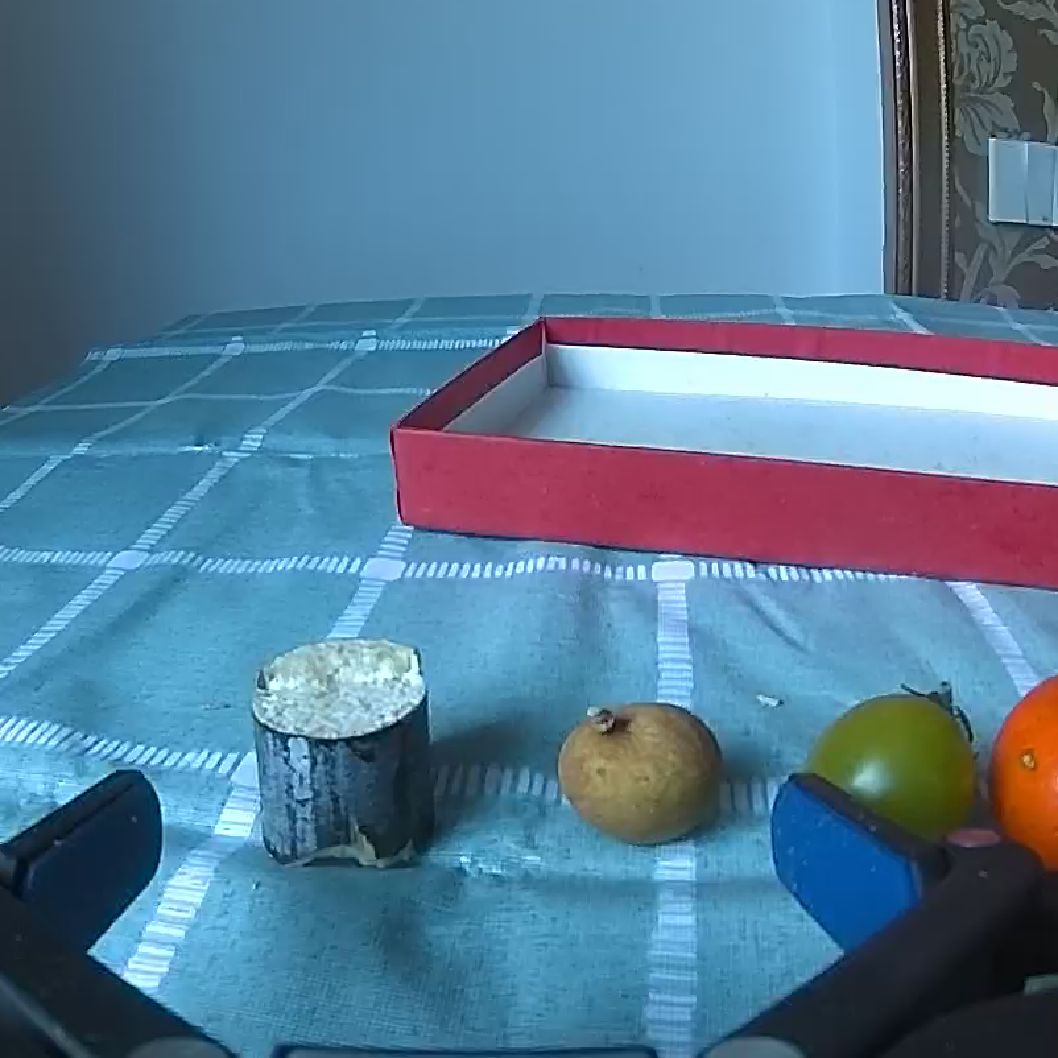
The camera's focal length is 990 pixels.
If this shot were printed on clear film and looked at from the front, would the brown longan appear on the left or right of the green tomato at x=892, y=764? left
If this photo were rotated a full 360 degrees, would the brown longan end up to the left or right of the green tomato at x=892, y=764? left
